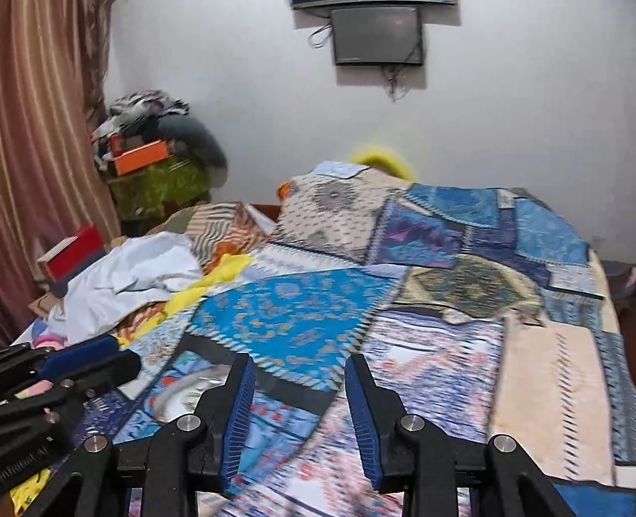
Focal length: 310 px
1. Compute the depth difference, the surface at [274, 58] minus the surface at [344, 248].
27.7 inches more distance.
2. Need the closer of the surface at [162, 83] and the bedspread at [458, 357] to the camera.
The bedspread at [458, 357].
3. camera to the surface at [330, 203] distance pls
About 27.2 inches from the camera.
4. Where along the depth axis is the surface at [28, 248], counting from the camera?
45.2 inches from the camera.
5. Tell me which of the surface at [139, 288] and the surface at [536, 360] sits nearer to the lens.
That would be the surface at [536, 360].
